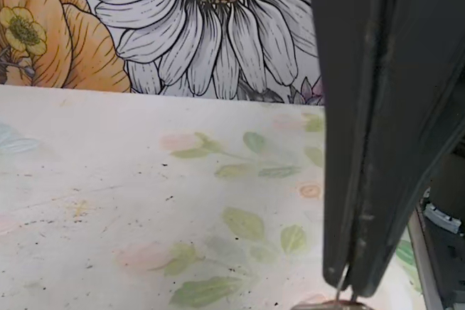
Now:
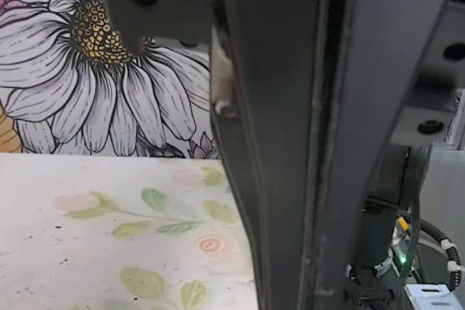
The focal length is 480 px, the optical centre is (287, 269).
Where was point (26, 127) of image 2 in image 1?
[135, 68]
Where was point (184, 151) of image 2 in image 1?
[284, 97]
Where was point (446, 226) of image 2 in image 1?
out of view
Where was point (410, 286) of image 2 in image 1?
out of view
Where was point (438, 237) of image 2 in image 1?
out of view
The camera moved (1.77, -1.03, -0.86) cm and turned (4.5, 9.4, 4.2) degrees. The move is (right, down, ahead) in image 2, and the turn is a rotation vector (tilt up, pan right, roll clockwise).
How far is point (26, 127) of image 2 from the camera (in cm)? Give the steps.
Same point in image 1: (135, 68)
Lens distortion: small, but non-square pixels can throw off triangulation
Depth by eye ≈ 65.5 cm
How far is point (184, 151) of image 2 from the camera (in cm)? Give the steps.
Same point in image 1: (284, 97)
Lens distortion: small, but non-square pixels can throw off triangulation
Depth by eye ≈ 69.8 cm
